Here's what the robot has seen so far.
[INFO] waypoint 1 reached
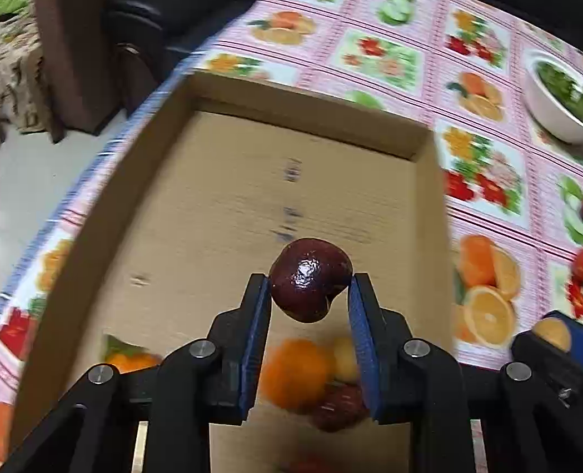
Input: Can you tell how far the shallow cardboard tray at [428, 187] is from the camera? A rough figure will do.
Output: 229 millimetres
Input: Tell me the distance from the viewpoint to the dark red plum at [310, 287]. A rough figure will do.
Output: 111 millimetres
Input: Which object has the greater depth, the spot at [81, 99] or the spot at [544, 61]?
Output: The spot at [81, 99]
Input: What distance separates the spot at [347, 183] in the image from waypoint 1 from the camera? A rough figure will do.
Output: 244 millimetres
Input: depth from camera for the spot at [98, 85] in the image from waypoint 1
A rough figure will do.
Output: 1110 millimetres
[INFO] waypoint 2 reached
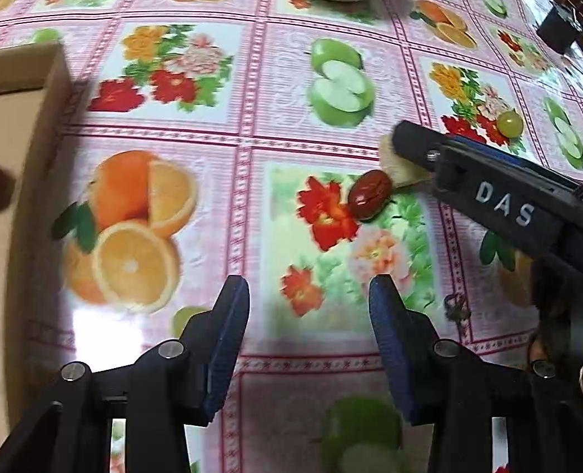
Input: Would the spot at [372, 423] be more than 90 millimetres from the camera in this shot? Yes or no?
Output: Yes
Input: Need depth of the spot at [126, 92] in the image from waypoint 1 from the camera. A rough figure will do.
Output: 1202 millimetres
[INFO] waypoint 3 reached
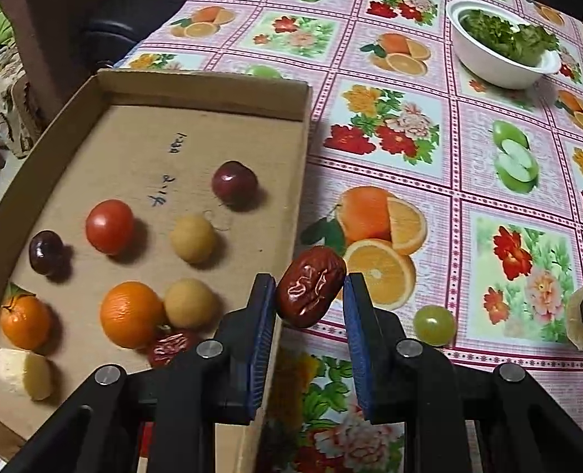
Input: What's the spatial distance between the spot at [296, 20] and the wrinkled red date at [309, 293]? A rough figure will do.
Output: 370 millimetres
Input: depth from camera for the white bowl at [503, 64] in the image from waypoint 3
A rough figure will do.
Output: 257 millimetres
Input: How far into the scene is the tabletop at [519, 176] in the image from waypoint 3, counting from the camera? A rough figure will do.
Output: 241 millimetres
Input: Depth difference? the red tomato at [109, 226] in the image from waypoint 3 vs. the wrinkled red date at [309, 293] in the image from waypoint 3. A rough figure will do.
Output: 68 millimetres
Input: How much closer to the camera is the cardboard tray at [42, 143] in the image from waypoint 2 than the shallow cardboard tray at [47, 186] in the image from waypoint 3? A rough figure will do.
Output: 77 millimetres
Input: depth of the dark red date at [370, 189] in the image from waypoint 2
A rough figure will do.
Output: 174 millimetres
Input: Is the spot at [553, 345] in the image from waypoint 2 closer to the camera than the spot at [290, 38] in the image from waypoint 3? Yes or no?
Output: Yes
